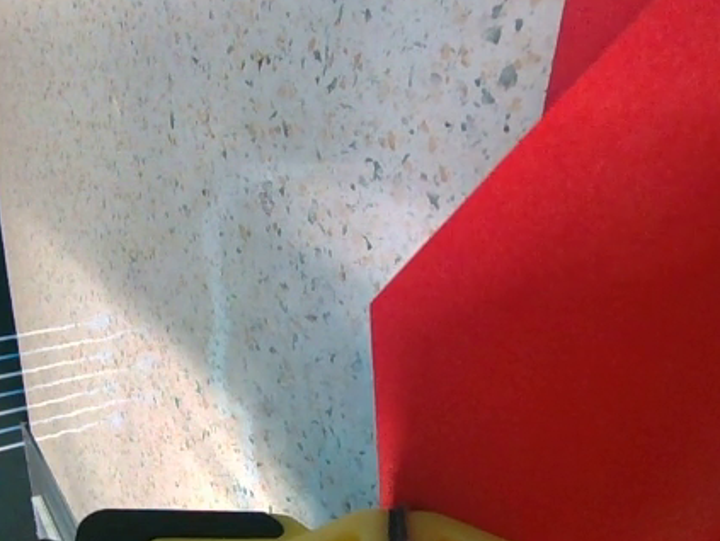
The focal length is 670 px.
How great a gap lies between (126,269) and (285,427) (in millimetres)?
134

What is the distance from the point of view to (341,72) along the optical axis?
137 millimetres

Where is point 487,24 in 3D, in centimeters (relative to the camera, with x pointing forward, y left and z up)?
(10.3, -2.0, 3.8)

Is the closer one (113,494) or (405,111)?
(405,111)

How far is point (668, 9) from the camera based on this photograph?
0.066 meters

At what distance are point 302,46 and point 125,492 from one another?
0.283 m

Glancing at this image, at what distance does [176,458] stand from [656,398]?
9.14 inches

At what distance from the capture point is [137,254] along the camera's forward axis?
0.872 feet

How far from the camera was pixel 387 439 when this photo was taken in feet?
0.294

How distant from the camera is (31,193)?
42.7cm

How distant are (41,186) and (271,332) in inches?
11.07

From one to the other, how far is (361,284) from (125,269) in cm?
17.4

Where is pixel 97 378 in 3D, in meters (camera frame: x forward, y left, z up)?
(0.359, 0.140, -0.058)

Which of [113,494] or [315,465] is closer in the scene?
[315,465]

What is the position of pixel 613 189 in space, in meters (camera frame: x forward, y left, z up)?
(0.069, -0.027, 0.008)

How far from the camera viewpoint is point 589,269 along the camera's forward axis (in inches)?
2.81

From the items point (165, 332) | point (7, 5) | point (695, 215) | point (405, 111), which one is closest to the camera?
point (695, 215)

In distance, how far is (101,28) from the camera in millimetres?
260

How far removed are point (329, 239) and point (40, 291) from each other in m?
0.370

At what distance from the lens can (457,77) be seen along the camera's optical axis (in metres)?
0.111

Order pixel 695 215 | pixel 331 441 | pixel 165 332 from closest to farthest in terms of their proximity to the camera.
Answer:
1. pixel 695 215
2. pixel 331 441
3. pixel 165 332

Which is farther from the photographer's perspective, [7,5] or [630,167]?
[7,5]

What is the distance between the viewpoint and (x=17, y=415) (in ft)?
2.096
